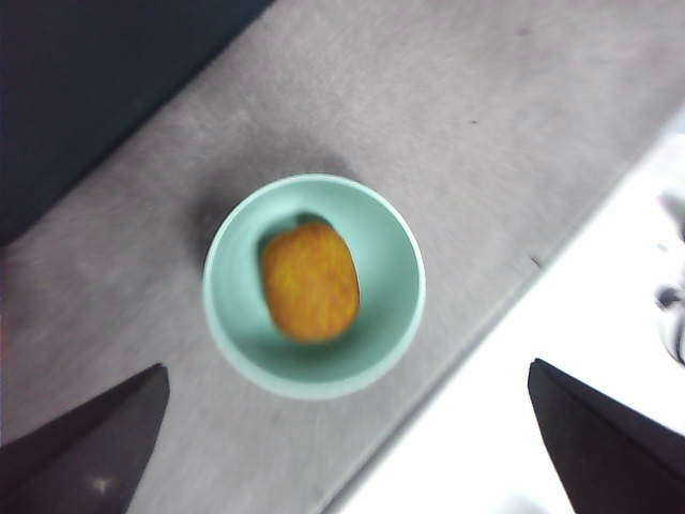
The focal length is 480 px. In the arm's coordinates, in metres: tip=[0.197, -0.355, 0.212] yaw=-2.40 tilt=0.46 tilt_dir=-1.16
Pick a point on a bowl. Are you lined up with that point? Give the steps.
Bowl: pixel (230, 321)
Going straight down, the gripper lands at: (310, 330)
Offset right in the image ≈ -0.044 m
Offset up in the image ≈ 0.007 m
Image right, in the arm's axes = (cos(yaw), sin(yaw)) = (cos(-2.40), sin(-2.40)) = (-0.737, -0.675)
Image up, in the arm's axes = (-sin(yaw), cos(yaw)) = (0.675, -0.737)
Move = offset right × image right + offset up × image up = -0.044 × (-0.737, -0.675) + 0.007 × (0.675, -0.737) = (0.037, 0.025) m
New position = tip + move = (0.197, -0.355) + (0.037, 0.025) = (0.234, -0.330) m
Distance to move = √(0.037² + 0.025²) = 0.045 m
Lined up (within 0.02 m)? 0.045 ≥ 0.02, so no
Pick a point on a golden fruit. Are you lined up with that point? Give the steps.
Golden fruit: pixel (309, 281)
Going straight down, the gripper lands at: (310, 330)
Offset right in the image ≈ -0.001 m
Offset up in the image ≈ 0.029 m
Image right, in the arm's axes = (cos(yaw), sin(yaw)) = (cos(-2.40), sin(-2.40)) = (-0.737, -0.675)
Image up, in the arm's axes = (-sin(yaw), cos(yaw)) = (0.675, -0.737)
Move = offset right × image right + offset up × image up = -0.001 × (-0.737, -0.675) + 0.029 × (0.675, -0.737) = (0.020, -0.021) m
New position = tip + move = (0.197, -0.355) + (0.020, -0.021) = (0.217, -0.376) m
Distance to move = √(0.020² + (-0.021)²) = 0.029 m
Lined up (within 0.02 m)? 0.029 ≥ 0.02, so no
